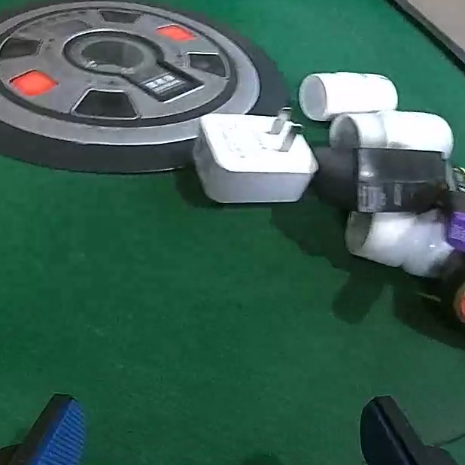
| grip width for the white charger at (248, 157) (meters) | 0.054 |
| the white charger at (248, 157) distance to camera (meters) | 0.194 |
